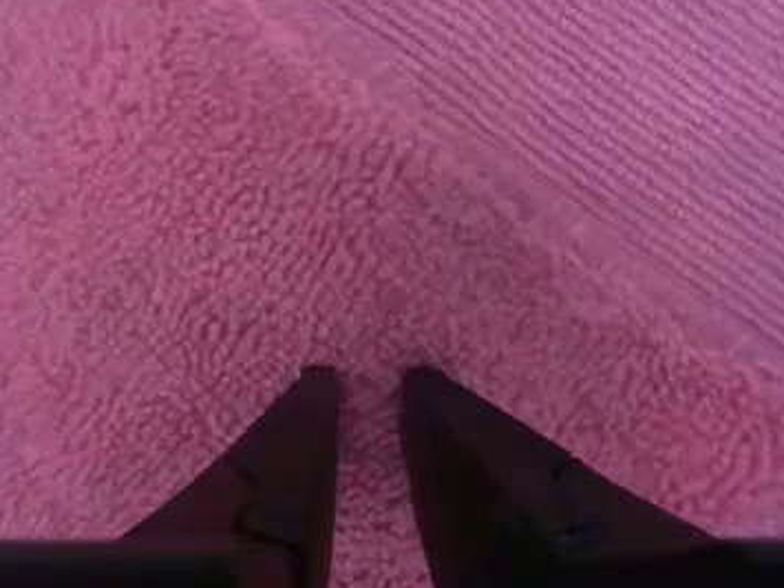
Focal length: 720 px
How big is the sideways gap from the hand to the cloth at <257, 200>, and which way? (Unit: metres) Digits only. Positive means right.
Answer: -0.017
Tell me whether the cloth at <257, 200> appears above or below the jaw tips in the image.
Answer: above
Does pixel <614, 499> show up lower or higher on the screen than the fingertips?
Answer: lower
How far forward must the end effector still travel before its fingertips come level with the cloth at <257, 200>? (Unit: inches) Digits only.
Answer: 0.4
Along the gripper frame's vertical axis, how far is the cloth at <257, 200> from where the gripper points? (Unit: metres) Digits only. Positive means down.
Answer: -0.027
